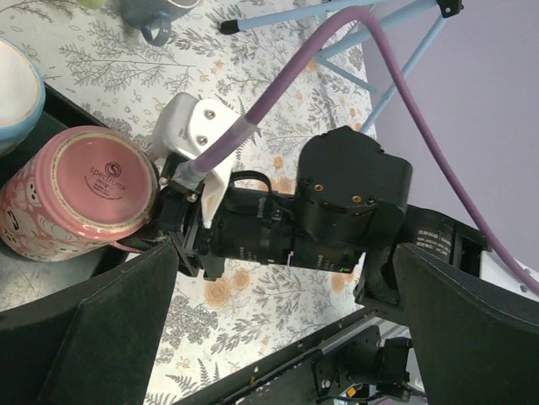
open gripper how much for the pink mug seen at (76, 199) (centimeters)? 7
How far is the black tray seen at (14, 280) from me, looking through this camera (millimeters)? 333
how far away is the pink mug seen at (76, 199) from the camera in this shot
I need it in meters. 0.25
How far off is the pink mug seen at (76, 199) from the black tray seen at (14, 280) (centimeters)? 15
